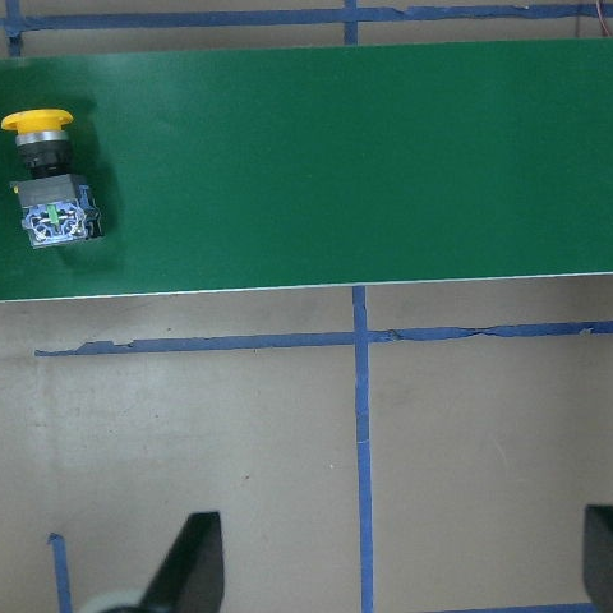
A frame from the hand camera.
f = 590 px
If we only count the gripper's forward direction, how far is the yellow-capped button at [38, 120] from the fingertips? Answer in a sentence.
Answer:
Along the gripper's pointing direction, the yellow-capped button at [38, 120] lies ahead of the fingertips by 21.1 centimetres.
What movement along the gripper's own three axes takes its tips to the green conveyor belt at [365, 165]? Answer in a sentence.
Answer:
Expressed in the hand's own frame, the displacement to the green conveyor belt at [365, 165] is 0.6 centimetres left, 12.3 centimetres up and 23.5 centimetres forward.
For the fingers to point straight at the yellow-capped button at [38, 120], how much horizontal and vertical travel is needed? Answer in a sentence.
Answer:
Lining the jaws up with the yellow-capped button at [38, 120] requires a translation of 20.2 centimetres left and 14.6 centimetres up.
